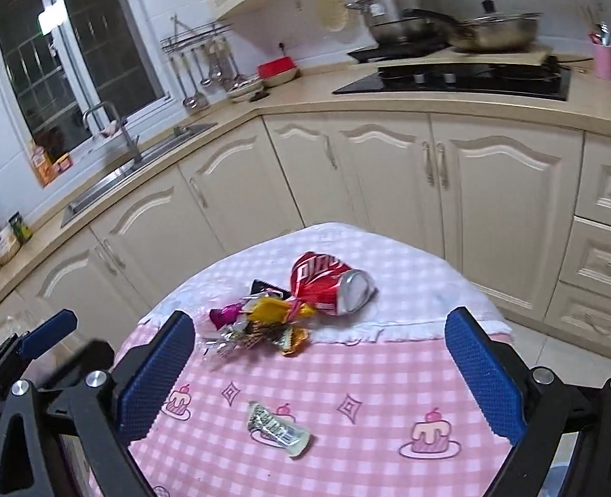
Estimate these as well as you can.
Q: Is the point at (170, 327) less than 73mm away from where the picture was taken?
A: no
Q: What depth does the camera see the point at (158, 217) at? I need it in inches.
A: around 44.9in
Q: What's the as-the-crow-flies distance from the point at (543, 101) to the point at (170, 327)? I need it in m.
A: around 0.771m
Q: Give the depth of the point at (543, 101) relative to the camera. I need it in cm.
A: around 48.7cm
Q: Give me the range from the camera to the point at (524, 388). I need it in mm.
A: around 62mm
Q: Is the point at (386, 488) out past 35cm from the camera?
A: no
